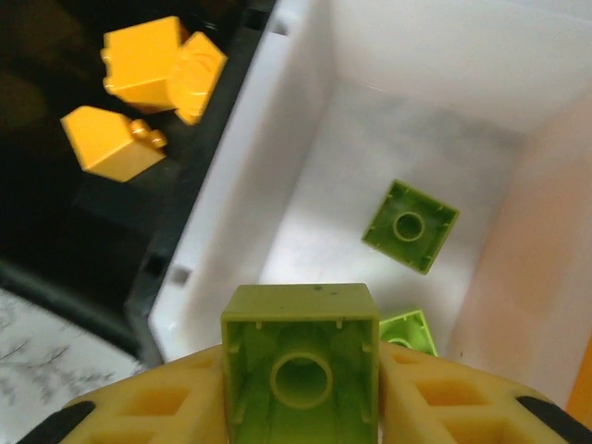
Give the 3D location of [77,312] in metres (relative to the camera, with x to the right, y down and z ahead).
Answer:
(-0.101, 0.041, 0.162)

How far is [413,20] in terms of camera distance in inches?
4.98

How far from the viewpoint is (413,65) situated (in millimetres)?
152

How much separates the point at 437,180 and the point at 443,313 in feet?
0.213

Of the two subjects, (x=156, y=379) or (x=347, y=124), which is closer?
(x=156, y=379)

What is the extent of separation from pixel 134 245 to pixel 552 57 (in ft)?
0.677

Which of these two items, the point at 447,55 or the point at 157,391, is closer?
the point at 157,391

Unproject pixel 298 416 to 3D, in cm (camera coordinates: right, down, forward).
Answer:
(0.0, 4.3, 7.8)

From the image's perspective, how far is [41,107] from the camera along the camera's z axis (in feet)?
0.568

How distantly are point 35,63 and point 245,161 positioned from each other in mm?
124

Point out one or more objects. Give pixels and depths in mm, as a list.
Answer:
- white rectangular bin (436, 65): 146 mm
- light green plastic brick (300, 355): 74 mm

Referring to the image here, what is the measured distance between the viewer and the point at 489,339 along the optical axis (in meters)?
0.131

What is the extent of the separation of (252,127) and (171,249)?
0.048m

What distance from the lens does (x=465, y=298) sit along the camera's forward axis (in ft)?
0.563

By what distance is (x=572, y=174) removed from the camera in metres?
0.118

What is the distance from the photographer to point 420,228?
0.515 feet

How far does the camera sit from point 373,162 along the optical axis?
186 millimetres

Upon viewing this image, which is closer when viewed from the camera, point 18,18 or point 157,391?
point 157,391
